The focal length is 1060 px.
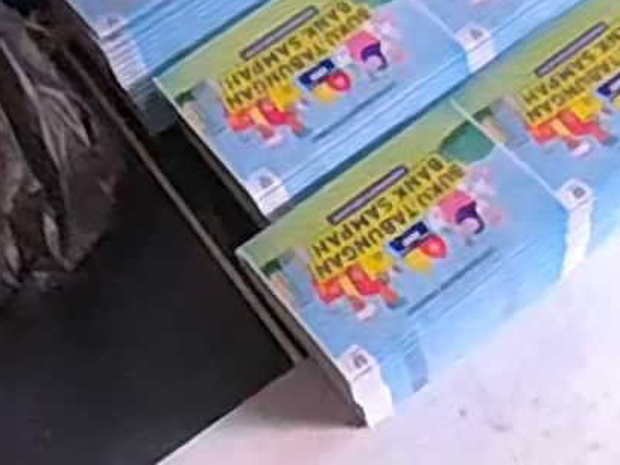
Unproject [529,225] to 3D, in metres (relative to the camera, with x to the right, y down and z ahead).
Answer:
(0.121, -0.003, 0.577)

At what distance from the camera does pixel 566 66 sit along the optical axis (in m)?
0.628

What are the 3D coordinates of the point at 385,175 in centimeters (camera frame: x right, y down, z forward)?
(4.4, -3.2, 61.1)

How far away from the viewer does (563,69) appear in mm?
628

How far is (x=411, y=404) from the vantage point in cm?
62.6

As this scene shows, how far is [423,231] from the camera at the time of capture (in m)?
0.586

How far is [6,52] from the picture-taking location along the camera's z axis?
0.585 m

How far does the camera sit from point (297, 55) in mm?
643

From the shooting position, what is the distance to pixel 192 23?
65.7 cm

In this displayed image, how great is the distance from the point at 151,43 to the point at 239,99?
0.205 feet

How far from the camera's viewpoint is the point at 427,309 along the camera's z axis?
0.566 meters

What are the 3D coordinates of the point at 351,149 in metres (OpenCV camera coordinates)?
(0.025, -0.047, 0.616)

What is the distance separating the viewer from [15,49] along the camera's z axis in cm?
59.8
